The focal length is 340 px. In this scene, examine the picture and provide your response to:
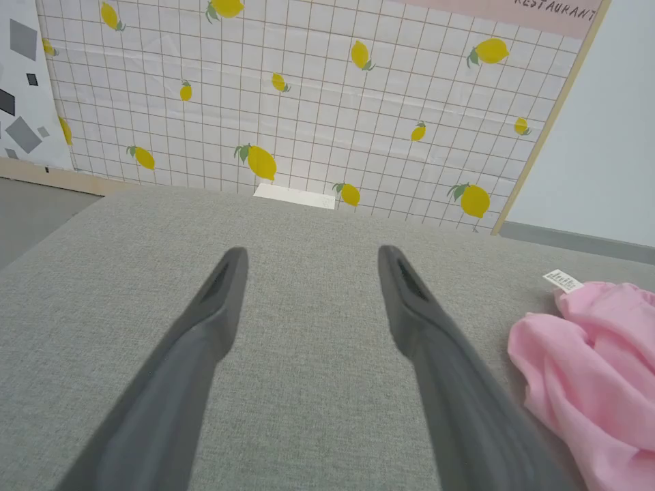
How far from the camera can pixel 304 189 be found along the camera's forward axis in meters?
0.89

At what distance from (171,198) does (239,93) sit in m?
0.48

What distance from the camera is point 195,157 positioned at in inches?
33.45

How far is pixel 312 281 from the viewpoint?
29.0 centimetres

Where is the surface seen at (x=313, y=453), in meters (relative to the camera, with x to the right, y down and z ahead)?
(-0.008, 0.111, 0.182)

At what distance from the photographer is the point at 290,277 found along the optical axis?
29.0 cm

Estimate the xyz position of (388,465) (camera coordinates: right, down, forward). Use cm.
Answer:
(3.2, 11.7, 18.4)

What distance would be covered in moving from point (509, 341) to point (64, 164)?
3.623 feet

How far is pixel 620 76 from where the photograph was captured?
849 mm

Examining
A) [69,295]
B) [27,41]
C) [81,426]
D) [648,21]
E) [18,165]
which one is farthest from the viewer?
[18,165]

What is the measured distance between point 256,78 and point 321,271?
1.992 feet

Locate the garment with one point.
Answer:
[634,381]

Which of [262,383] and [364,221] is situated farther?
[364,221]

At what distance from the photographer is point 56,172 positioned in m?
0.88

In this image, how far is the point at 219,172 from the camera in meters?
0.87

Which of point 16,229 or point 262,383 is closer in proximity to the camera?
point 262,383

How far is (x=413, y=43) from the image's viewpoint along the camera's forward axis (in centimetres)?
69.1

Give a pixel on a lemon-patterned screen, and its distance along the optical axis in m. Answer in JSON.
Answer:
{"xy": [308, 103], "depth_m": 0.764}

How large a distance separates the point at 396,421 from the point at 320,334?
0.240 feet

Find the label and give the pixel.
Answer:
(560, 280)
